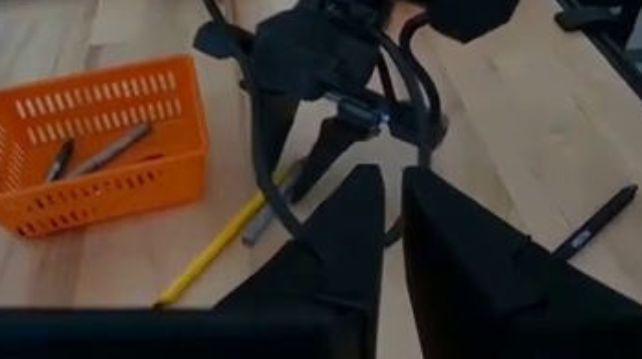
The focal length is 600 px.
Query: Is the black pen @ [628, 194] beyond where the jaws end up after a 7.4 inches advance along their pointing direction? Yes or no?
Result: Yes.
Query: Which direction, left or right, aligns the end effector with the black pen @ [628, 194]? Answer in a sentence.
Result: The answer is right.
